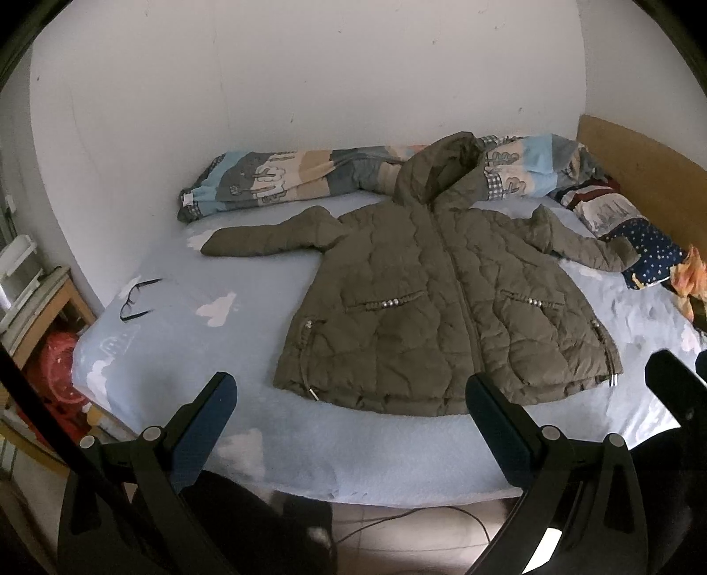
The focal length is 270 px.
- Where in the image can you see a rolled patterned quilt?
- (283, 181)
- I want to know how far the spot at pixel (190, 182) is from the spot at pixel (205, 202).
- Around 8.2 inches.
- Where in the image can you see an olive quilted hooded jacket?
- (442, 305)
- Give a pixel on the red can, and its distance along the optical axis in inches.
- I can't see the red can here.
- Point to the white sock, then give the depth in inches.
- No white sock in view, so I can't say.
- What's the distance from my viewpoint to the light blue bed @ (212, 336)?
- About 18.0 inches from the camera.
- camera distance: the spot at pixel (304, 112) less than the spot at pixel (267, 465)?
- No.
